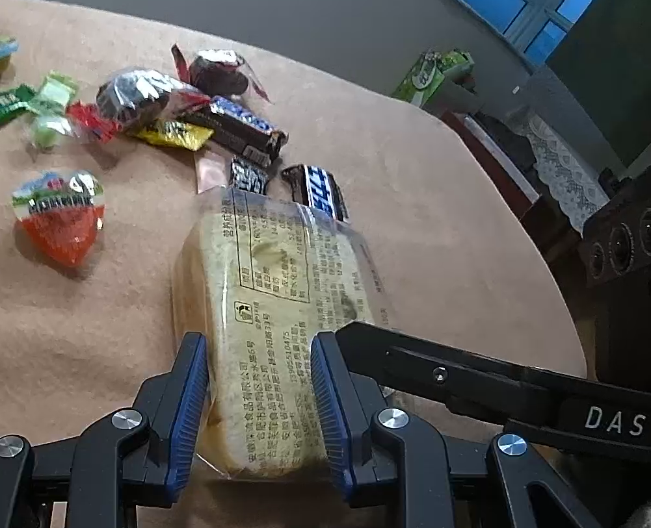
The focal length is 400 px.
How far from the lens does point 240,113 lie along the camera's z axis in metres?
0.244

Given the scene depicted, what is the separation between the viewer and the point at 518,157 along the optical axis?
43.46 inches

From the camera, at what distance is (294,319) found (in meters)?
0.136

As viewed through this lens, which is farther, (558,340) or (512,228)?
(512,228)

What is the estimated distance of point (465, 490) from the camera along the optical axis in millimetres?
72

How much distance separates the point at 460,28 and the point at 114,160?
1.020m

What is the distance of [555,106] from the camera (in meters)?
1.194

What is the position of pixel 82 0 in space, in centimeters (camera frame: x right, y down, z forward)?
(-43.8, -50.1, 53.0)

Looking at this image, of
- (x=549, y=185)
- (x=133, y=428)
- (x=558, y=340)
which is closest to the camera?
(x=133, y=428)

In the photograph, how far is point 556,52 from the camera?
98.1 cm

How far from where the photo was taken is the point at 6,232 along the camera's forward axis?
0.129 metres

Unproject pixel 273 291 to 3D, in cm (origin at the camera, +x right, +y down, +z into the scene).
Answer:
(-1.8, 1.0, 13.7)

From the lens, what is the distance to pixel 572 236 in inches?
53.37

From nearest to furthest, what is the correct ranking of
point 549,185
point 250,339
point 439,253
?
1. point 250,339
2. point 439,253
3. point 549,185

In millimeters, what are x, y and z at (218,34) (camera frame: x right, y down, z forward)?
(-208, -478, 714)

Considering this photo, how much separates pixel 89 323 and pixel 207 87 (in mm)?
196

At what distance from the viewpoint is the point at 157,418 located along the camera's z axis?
7.6cm

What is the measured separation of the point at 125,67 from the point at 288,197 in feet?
0.515

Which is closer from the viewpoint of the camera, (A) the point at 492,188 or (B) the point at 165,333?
(B) the point at 165,333

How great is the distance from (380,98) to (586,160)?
1.492 metres

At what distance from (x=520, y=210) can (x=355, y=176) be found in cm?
69.3

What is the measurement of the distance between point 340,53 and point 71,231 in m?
0.882

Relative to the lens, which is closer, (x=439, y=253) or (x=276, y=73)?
(x=439, y=253)
